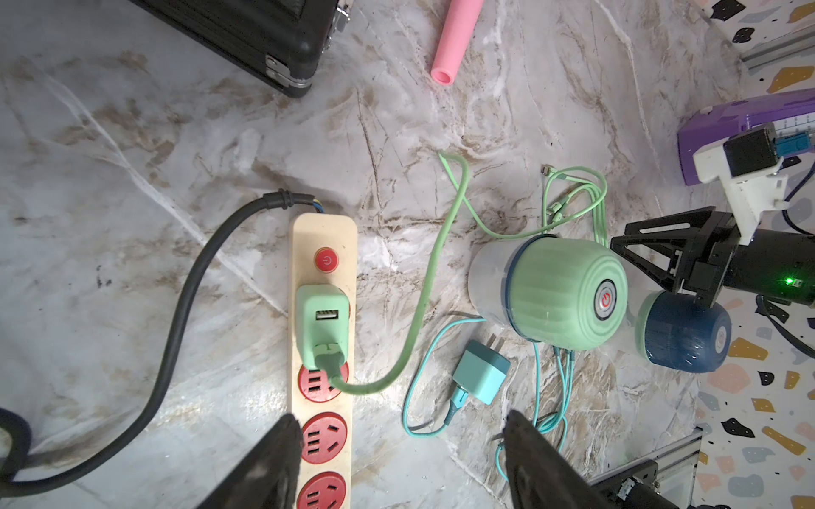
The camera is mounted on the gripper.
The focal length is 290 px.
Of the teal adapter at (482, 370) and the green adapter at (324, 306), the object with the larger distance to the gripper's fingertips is the teal adapter.
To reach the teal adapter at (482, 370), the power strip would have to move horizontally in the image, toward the right.
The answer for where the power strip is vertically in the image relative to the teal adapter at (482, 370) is up.
